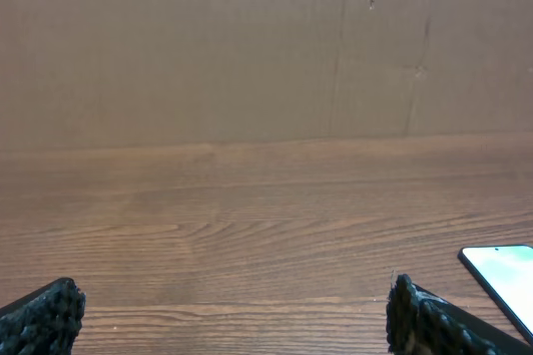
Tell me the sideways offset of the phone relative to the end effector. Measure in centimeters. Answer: right by 26.4 cm
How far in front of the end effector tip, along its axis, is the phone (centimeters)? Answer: 16.7 cm
